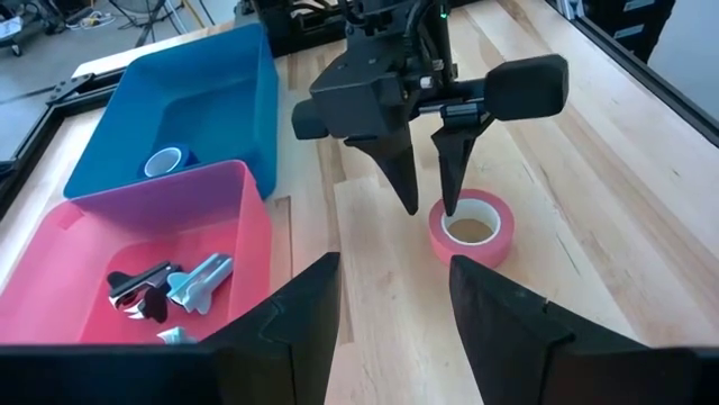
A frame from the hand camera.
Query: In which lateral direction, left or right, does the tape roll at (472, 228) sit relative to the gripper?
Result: That's right.
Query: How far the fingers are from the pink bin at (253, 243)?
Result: Looks like 7.7 inches.
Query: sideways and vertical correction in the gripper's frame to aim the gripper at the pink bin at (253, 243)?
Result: The alignment correction needed for the pink bin at (253, 243) in gripper coordinates is 3.7 inches left and 2.7 inches down.
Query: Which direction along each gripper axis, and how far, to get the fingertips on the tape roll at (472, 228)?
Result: It's 3.0 inches right, 2.4 inches down and 6.7 inches forward in the gripper's frame.
